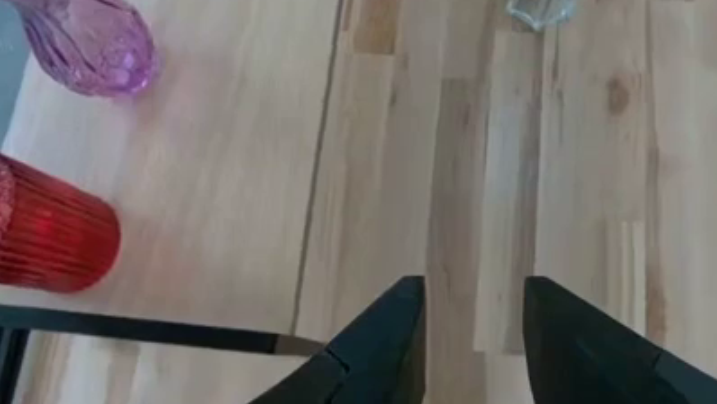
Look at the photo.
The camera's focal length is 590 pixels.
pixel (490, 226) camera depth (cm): 47
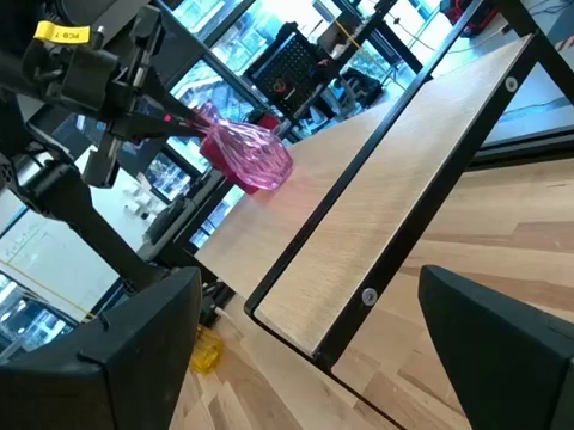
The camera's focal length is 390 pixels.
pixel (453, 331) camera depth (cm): 9
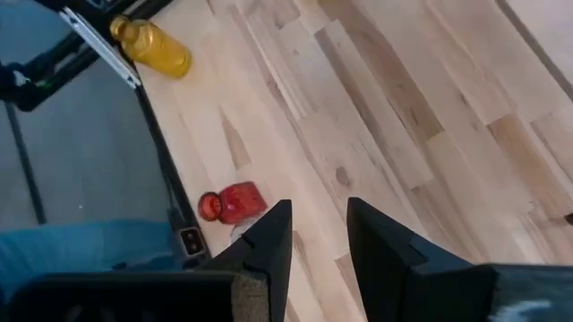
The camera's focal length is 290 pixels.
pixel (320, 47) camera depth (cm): 46
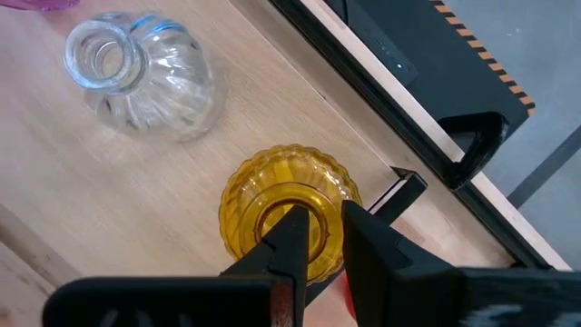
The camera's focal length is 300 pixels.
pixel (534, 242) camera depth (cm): 35
